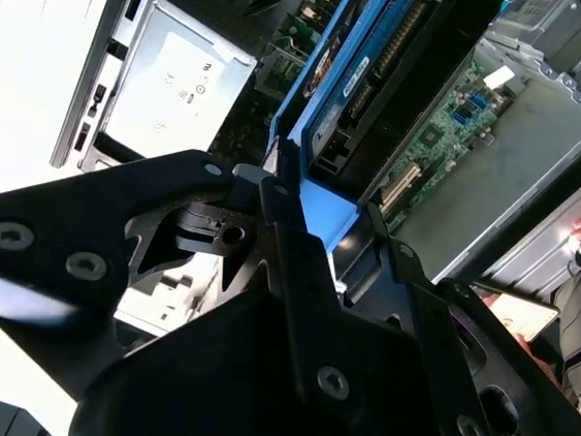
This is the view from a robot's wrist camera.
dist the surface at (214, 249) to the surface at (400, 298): 2.0 inches
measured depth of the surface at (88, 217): 3.0 inches
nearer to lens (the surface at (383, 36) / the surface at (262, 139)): the surface at (383, 36)
